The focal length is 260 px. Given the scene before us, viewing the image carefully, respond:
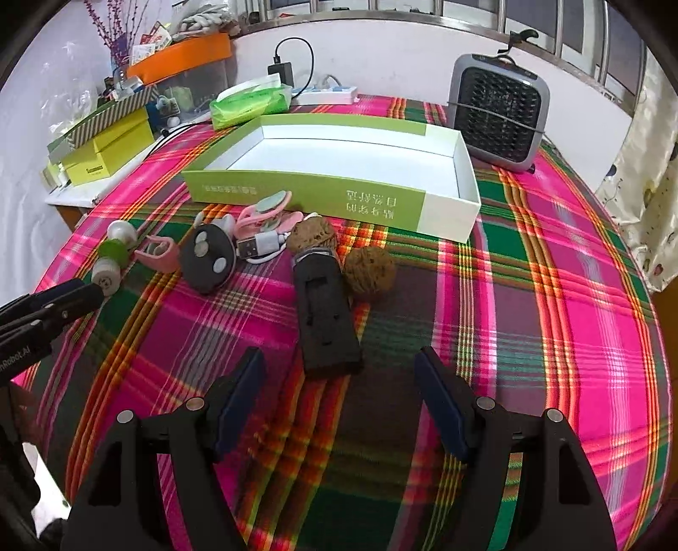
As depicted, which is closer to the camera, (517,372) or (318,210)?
(517,372)

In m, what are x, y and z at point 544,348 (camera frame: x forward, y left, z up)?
(0.117, -0.125, -0.038)

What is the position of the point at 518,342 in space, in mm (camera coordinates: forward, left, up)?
(122, -105, -34)

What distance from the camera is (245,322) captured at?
0.138m

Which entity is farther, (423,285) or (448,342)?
(423,285)

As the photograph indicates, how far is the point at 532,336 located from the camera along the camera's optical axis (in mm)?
123

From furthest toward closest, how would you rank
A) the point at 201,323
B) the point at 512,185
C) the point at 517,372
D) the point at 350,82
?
the point at 350,82 → the point at 512,185 → the point at 201,323 → the point at 517,372

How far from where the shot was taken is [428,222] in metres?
0.164

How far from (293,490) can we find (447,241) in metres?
0.175

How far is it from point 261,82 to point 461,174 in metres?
0.367

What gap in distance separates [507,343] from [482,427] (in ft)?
0.266

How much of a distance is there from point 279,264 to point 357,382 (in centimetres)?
8.8

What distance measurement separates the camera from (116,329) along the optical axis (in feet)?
0.441

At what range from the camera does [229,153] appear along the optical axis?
0.240 metres

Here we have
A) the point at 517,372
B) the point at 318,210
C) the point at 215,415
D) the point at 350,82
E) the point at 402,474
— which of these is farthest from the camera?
the point at 350,82

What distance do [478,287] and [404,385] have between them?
79 mm

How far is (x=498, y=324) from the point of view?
0.130 m

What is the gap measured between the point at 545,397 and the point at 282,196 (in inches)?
7.74

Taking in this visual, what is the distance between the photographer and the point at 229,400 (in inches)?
2.95

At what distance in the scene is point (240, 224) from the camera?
15.9cm

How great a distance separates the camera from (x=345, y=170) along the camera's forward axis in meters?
0.229

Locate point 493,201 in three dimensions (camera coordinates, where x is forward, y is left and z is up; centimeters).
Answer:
(20.2, -14.5, 7.7)

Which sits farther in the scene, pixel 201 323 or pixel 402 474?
pixel 201 323
